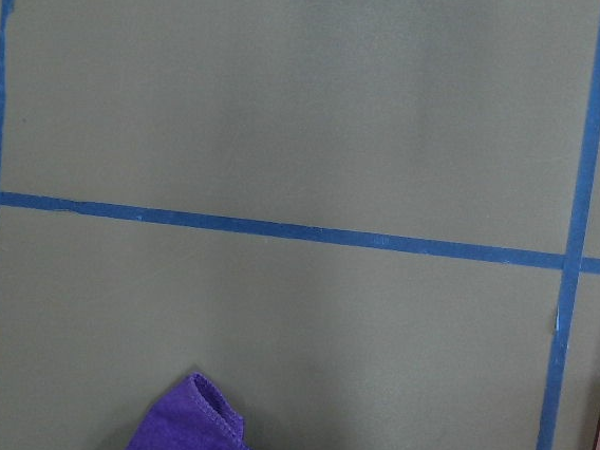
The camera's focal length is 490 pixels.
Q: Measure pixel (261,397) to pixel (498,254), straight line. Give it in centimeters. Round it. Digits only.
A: 19
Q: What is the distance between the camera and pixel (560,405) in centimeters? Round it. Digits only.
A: 32
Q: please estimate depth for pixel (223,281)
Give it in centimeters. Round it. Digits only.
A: 34
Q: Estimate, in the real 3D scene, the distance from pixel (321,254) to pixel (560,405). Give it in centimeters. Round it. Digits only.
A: 18
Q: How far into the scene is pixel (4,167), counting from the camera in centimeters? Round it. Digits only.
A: 35
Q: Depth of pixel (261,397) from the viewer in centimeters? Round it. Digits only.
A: 34
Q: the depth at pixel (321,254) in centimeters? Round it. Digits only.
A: 33
